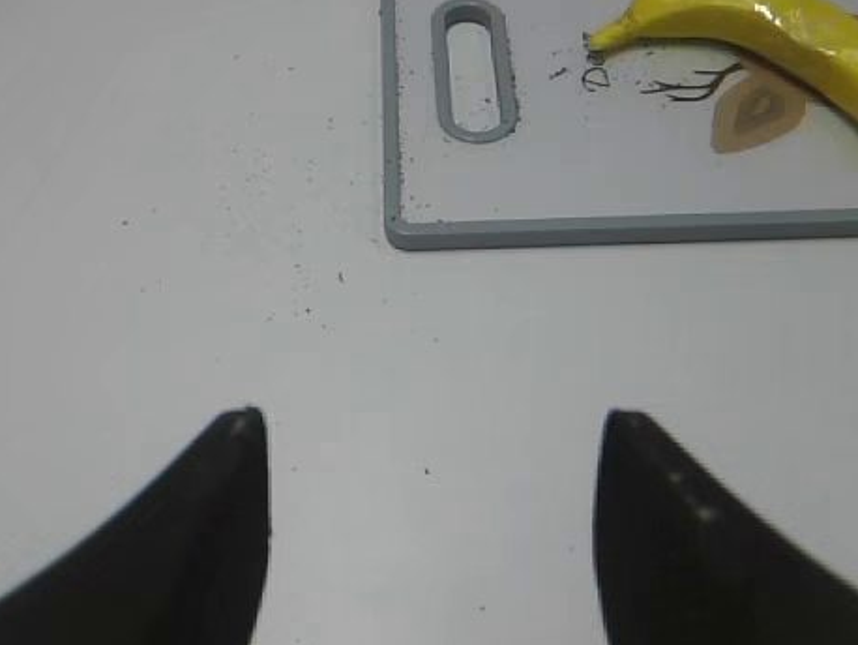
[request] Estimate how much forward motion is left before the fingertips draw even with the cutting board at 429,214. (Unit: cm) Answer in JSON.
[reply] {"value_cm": 29.7}
